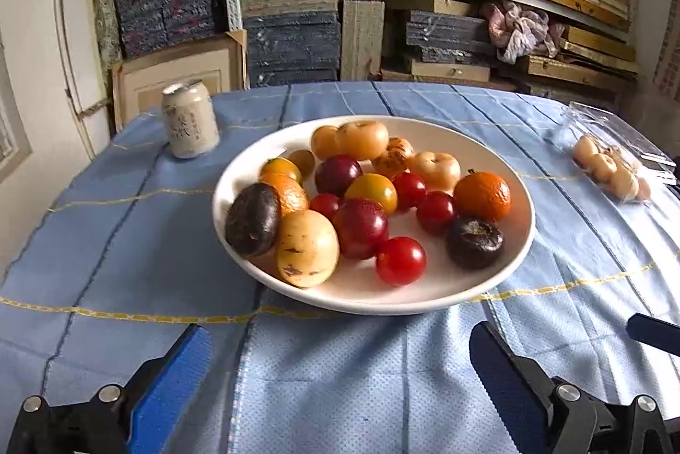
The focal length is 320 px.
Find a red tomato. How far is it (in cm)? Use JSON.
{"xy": [400, 261], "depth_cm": 18.7}
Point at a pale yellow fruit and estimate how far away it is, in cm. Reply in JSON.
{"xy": [307, 248], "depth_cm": 17.5}
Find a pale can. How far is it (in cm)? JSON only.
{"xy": [190, 127], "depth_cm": 33.6}
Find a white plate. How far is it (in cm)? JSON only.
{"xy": [513, 255], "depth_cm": 18.8}
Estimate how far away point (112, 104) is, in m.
1.144
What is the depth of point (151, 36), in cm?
107.8
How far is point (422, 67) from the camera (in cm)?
116.2
